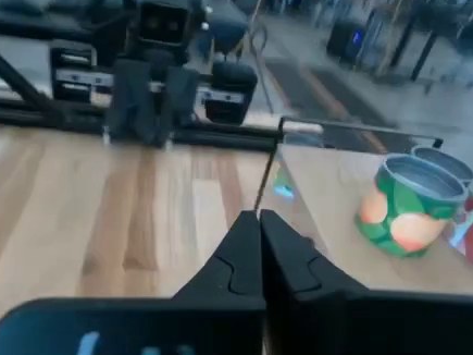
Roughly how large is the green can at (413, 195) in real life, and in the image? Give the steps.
Actual span: about 8.1 cm
Endpoints: (380, 247), (435, 164)
Span in the image = sqrt((435 - 380)^2 + (247 - 164)^2) = 100 px
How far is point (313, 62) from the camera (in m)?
4.132
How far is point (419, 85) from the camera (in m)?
4.234
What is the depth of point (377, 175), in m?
0.278
